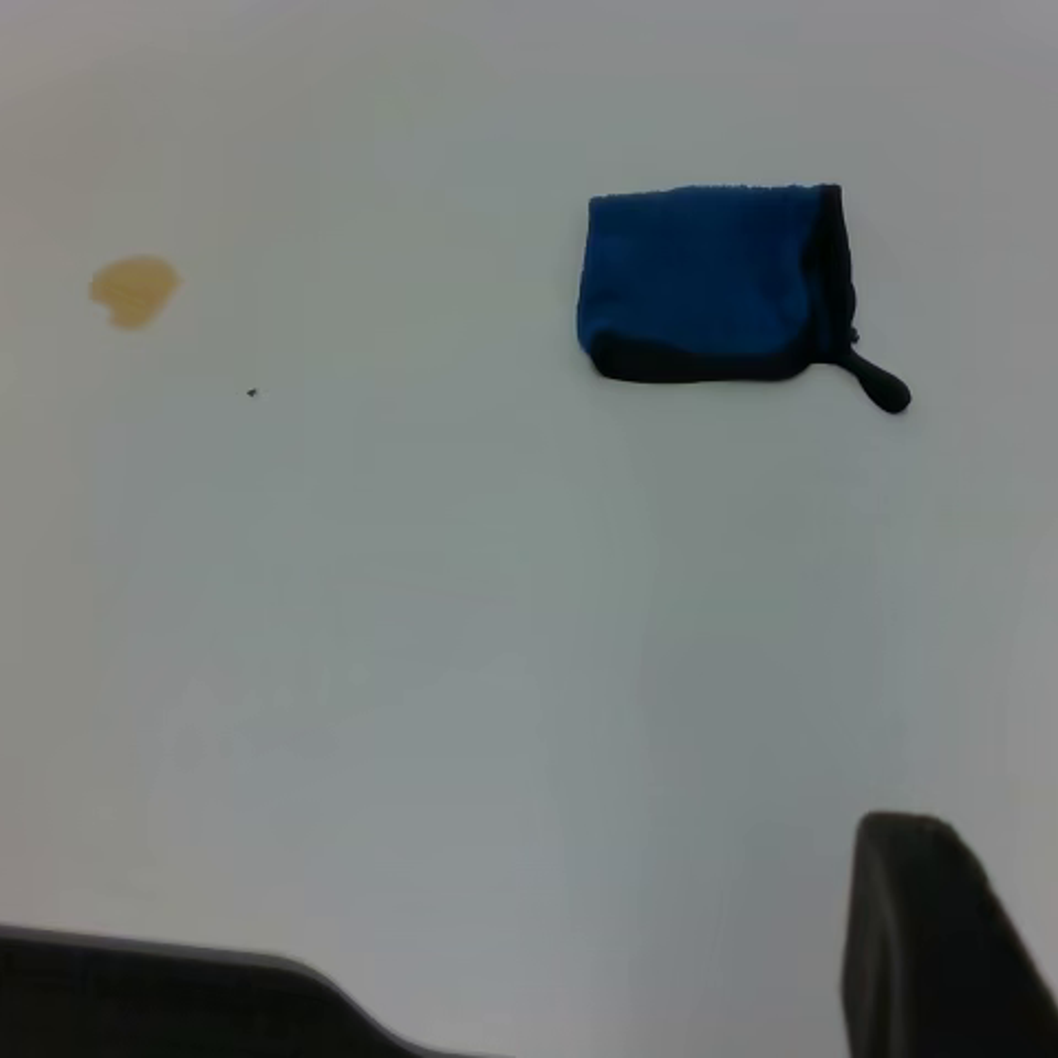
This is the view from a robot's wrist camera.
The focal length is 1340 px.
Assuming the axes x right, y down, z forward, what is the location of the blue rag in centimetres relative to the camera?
(9.5, -12.0, 62.2)
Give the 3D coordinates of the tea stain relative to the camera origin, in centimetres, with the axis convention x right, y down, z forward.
(-17.6, -11.9, 63.7)
